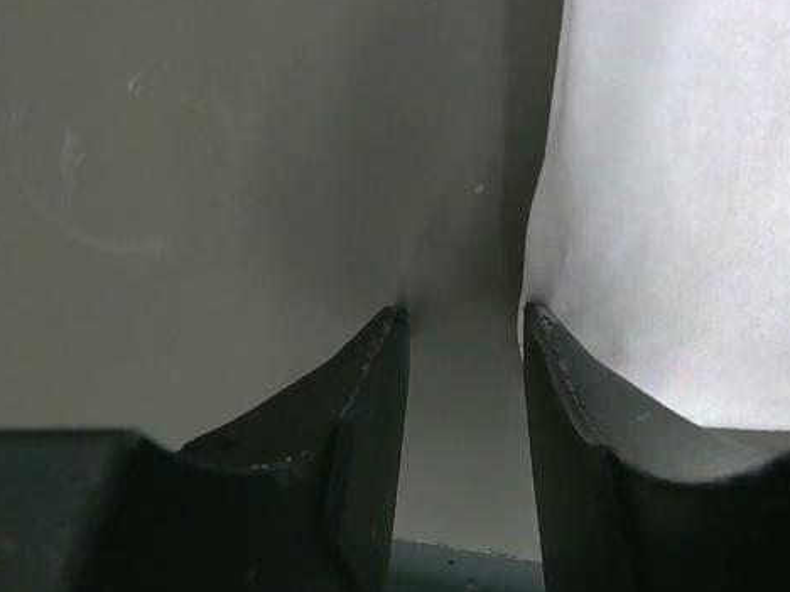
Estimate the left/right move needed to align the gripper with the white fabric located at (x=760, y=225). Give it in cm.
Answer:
right by 5.7
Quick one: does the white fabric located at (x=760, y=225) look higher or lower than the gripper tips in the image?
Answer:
higher
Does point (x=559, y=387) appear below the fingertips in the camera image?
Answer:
yes
